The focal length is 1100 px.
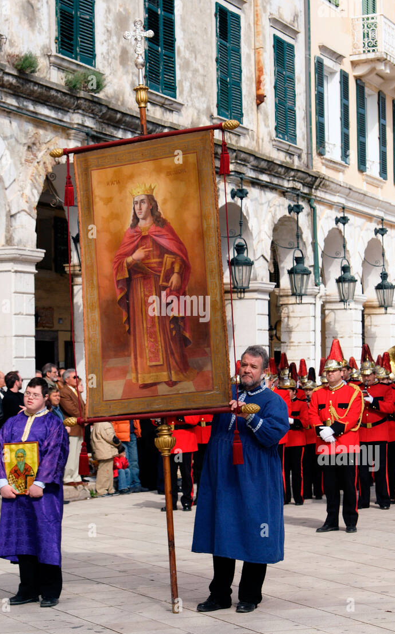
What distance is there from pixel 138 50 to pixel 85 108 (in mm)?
8344

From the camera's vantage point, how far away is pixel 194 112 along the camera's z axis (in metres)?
19.7

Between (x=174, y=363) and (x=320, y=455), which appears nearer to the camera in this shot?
(x=174, y=363)

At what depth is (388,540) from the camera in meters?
11.3

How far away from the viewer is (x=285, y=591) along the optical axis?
8637 mm

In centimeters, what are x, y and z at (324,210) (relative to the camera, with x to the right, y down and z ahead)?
(284, -238, 2454)

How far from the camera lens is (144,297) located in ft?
26.7

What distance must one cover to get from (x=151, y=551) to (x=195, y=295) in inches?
142

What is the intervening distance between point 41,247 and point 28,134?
243 inches

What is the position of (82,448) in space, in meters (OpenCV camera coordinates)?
(-1.06, 1.21, 10.11)

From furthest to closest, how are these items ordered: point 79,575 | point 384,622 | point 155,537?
1. point 155,537
2. point 79,575
3. point 384,622

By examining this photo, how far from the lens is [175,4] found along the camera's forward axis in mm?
19300

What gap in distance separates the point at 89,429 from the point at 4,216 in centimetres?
322

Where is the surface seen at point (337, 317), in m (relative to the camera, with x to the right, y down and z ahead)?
(3.29, 0.02, 25.83)

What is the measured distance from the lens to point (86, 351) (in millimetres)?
8297

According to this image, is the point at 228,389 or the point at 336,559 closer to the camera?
the point at 228,389

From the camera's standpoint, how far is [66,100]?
53.1 ft

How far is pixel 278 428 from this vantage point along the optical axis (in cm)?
798

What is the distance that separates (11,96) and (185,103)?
4.91 meters

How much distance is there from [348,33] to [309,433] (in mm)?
13906

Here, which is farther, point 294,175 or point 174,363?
point 294,175

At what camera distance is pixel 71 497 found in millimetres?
15085

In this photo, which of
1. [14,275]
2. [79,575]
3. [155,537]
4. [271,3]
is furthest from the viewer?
[271,3]
